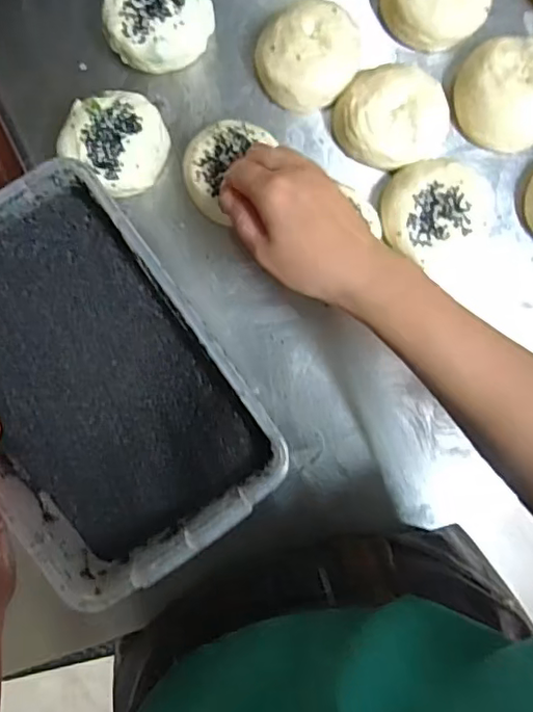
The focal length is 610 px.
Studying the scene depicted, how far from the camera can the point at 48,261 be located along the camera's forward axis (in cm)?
32.7

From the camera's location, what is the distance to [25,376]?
1.080 feet

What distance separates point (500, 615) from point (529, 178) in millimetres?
330

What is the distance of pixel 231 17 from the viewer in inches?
19.14

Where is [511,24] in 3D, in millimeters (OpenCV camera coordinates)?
(200, -273, 512)

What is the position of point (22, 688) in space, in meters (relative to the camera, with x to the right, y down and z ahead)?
(-0.554, 0.751, 1.357)

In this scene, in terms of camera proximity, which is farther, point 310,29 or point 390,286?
point 310,29

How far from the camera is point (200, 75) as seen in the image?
1.602ft

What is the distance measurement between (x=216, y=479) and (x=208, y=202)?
0.22 metres

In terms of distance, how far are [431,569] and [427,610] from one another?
0.13 meters

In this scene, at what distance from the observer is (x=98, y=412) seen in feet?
1.13

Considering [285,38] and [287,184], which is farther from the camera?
[285,38]

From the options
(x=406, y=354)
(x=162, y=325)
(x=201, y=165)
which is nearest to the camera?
(x=162, y=325)

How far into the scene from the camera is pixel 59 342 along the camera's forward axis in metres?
0.33

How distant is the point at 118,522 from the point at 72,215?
178 mm

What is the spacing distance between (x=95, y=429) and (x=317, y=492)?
0.702 feet

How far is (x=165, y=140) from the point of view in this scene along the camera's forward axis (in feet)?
1.51

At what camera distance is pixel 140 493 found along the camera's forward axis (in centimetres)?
35.5

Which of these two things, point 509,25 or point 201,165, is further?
point 509,25

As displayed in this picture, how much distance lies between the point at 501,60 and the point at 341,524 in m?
0.37

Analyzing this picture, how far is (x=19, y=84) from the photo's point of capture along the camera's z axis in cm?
48.7

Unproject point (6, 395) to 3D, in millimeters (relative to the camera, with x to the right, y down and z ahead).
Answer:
(-145, 22, 327)

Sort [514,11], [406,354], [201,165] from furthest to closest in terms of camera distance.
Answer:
[514,11]
[201,165]
[406,354]
